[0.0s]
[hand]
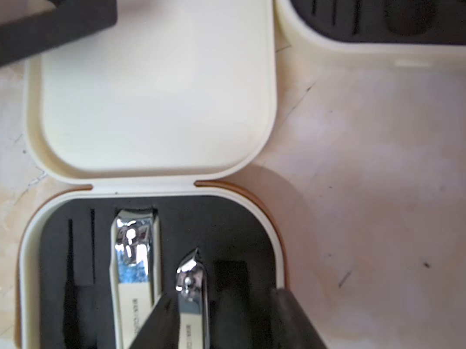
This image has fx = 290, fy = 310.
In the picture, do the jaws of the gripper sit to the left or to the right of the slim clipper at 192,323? right
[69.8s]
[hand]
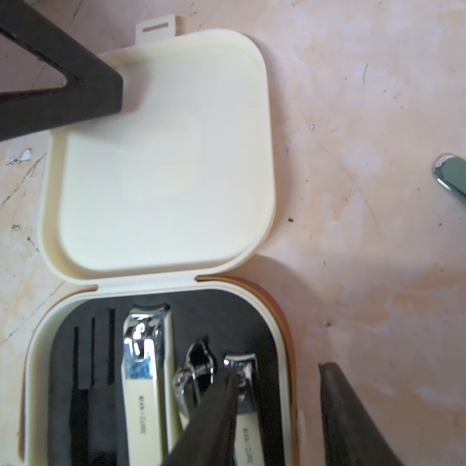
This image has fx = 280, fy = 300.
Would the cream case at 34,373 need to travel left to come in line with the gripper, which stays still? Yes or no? no
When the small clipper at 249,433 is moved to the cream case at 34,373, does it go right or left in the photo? left
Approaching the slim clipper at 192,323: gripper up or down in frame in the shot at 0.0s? down
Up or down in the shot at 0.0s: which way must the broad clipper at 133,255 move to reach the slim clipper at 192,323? down
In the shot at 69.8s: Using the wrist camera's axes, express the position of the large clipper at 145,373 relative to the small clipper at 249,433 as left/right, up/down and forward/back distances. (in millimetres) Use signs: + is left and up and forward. (+41, +19, +4)
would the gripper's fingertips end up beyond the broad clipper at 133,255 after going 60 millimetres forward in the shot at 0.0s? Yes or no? yes
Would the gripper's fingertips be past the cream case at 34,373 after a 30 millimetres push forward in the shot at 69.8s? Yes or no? yes
